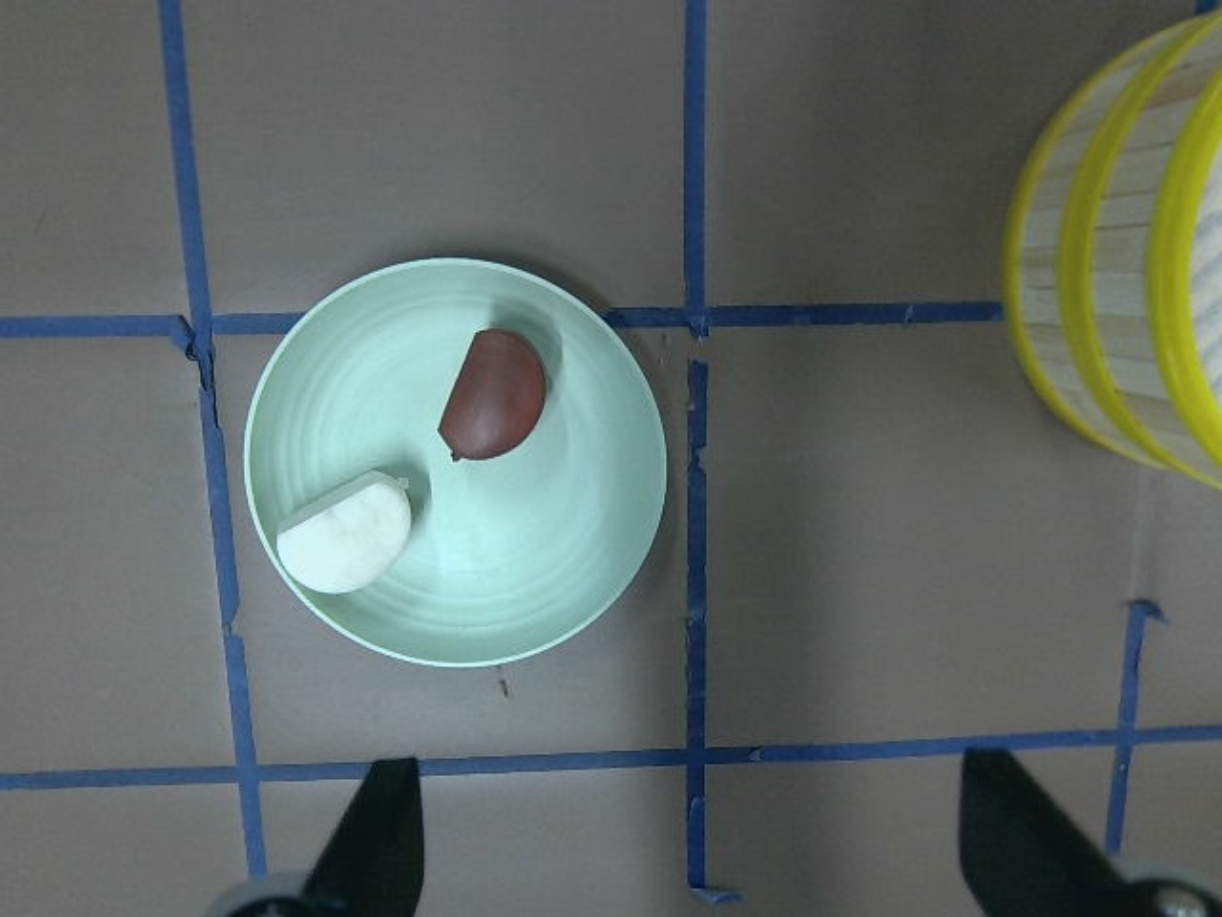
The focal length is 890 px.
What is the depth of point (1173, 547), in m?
0.476
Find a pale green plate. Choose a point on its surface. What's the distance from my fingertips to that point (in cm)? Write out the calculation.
Where the fingertips would meet: pixel (684, 779), depth ≈ 16.0 cm
Pale green plate: pixel (531, 535), depth ≈ 45.6 cm
Forward = object depth − fingertip depth = 45.6 − 16.0 = 29.6 cm
Right of the fingertips ≈ -5.6 cm
Down from the fingertips ≈ -1.9 cm
Total distance = √(forward² + right² + down²) = √(29.6² + (-5.6)² + (-1.9)²) = 30.2 cm
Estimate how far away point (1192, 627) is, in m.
0.486
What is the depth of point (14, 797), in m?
0.475
